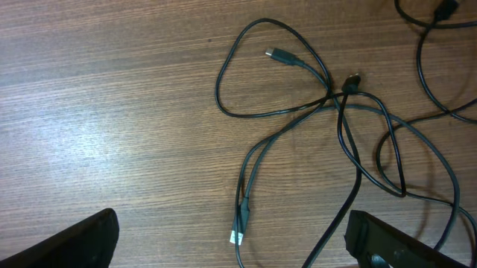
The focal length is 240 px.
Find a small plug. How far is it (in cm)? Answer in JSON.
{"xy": [280, 55], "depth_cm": 25.3}
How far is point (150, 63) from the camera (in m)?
0.262
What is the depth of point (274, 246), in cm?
25.0
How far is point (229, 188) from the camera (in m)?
0.254
